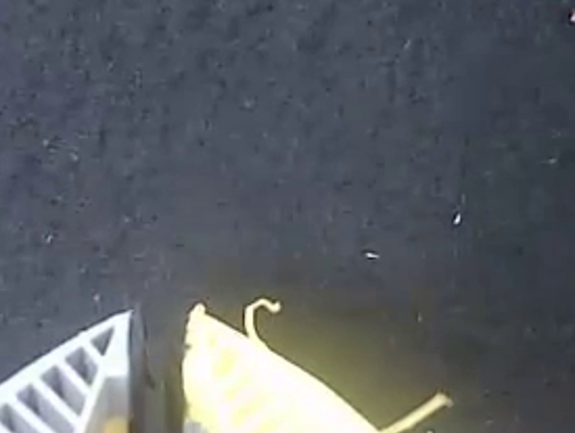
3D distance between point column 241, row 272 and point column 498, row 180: 44 mm.
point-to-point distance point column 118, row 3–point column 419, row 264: 66 mm.
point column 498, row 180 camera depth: 155 mm.
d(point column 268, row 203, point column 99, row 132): 30 mm.
